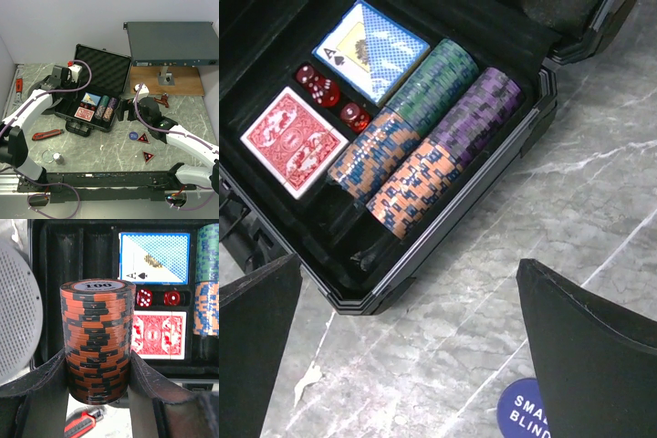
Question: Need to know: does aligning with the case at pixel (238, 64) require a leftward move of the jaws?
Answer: yep

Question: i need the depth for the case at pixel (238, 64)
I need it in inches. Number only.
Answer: 15.6

